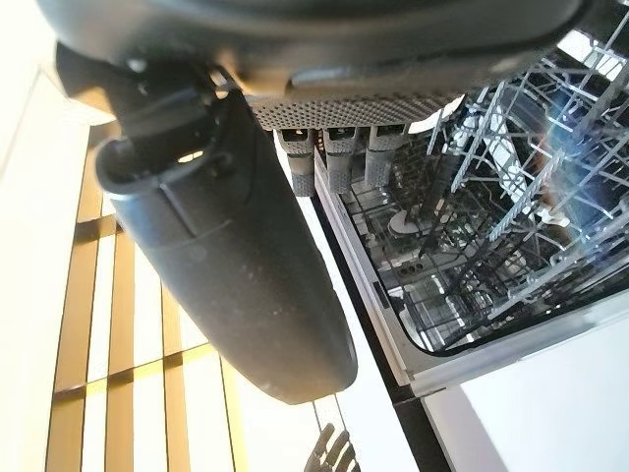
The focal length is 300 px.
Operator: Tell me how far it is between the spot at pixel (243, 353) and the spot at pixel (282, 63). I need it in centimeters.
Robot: 6
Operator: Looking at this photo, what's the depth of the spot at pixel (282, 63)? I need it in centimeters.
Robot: 5
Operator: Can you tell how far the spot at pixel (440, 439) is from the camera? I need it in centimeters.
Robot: 26
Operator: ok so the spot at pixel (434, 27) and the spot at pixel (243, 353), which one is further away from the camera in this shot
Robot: spot at pixel (243, 353)
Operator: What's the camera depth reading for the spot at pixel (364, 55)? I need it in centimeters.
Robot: 5
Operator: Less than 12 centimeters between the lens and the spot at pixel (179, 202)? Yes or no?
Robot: Yes.
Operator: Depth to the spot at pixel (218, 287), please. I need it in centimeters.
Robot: 6
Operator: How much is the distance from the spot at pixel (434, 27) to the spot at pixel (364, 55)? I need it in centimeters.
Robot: 1
